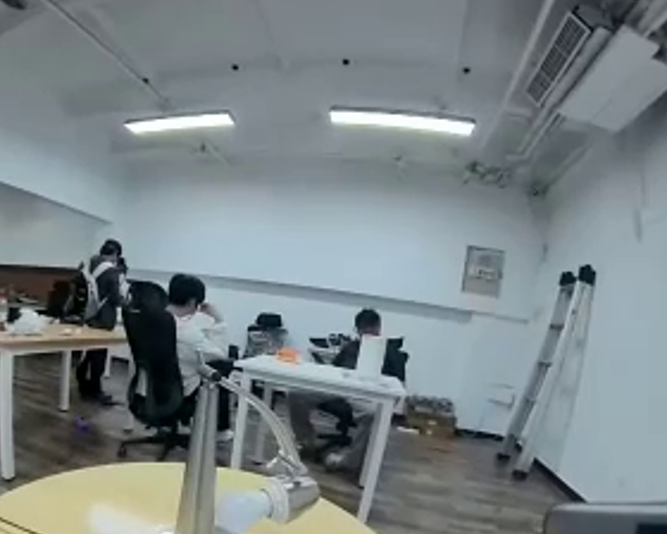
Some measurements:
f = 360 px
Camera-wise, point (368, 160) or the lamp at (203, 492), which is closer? the lamp at (203, 492)
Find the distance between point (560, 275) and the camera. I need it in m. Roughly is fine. 3.4 m
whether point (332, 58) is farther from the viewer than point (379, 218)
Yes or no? no
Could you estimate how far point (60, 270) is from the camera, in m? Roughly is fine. 4.5 m
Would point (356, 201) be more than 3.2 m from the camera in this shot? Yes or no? yes
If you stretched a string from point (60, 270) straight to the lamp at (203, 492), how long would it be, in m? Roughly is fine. 5.7 m
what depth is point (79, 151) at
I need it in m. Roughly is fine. 4.2 m
